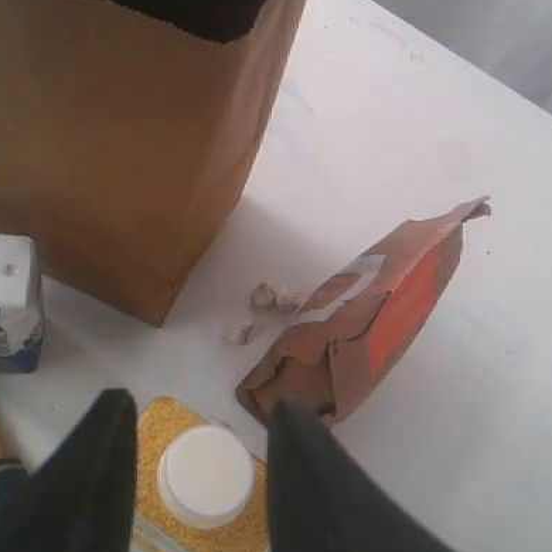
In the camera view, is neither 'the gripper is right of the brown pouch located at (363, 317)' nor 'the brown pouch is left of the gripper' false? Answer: no
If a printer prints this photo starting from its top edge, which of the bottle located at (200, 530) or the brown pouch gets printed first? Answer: the brown pouch
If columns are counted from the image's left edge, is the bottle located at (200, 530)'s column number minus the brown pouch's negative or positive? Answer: negative
